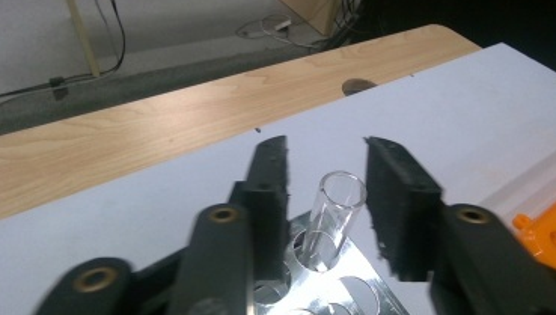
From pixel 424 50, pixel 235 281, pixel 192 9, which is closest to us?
pixel 235 281

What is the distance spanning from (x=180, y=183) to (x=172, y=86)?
124.1 centimetres

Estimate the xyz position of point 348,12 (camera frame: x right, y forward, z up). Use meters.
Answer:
(0.342, 1.554, 0.694)

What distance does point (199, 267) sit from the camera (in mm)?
59

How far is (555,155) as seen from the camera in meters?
0.294

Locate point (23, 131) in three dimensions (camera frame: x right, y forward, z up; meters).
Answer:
(-0.210, 0.278, 0.021)

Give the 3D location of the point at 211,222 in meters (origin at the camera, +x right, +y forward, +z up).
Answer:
(-0.014, 0.072, -0.014)

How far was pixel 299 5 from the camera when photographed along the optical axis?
1.850 meters

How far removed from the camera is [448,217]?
70 mm

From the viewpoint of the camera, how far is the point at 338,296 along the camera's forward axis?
0.099 metres

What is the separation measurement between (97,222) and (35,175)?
0.083 meters

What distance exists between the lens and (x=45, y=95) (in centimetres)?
127.5

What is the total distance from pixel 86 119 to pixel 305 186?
20.3cm

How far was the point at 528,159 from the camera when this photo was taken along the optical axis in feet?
0.943

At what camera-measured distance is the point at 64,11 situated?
1713mm

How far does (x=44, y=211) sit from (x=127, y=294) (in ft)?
0.640

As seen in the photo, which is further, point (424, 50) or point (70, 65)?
point (70, 65)

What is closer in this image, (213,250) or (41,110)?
(213,250)

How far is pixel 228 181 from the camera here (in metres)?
0.239

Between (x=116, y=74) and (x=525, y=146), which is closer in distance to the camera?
(x=525, y=146)

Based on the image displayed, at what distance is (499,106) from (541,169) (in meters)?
0.087

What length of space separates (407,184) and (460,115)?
0.290 meters

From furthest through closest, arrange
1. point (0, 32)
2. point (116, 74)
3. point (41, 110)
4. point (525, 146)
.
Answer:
point (0, 32) > point (116, 74) > point (41, 110) > point (525, 146)
